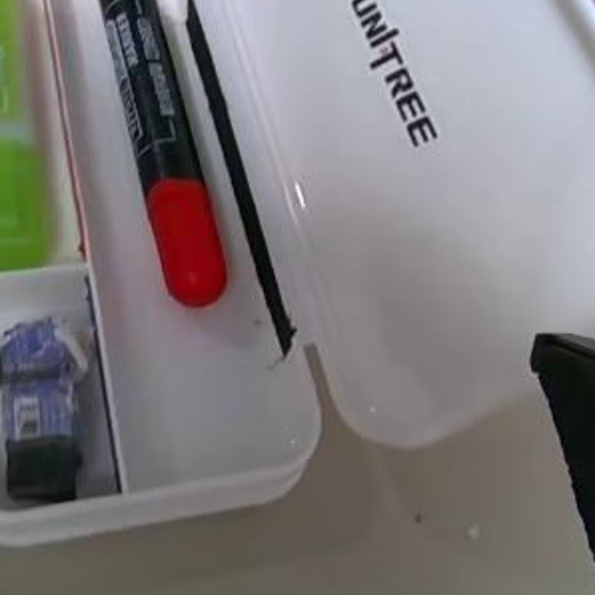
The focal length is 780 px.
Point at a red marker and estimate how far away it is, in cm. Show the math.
Location: (160, 150)
Endpoints: (133, 142), (191, 128)
Size in the image = √((191 − 133)² + (142 − 128)²) = 60 px
True size ≈ 1.7 cm
Distance = focal length × true size ÷ size in the image = 780 × 1.7 ÷ 60 = 22.1 cm
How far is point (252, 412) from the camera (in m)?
0.201
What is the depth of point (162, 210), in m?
0.210
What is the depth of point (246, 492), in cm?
18.0
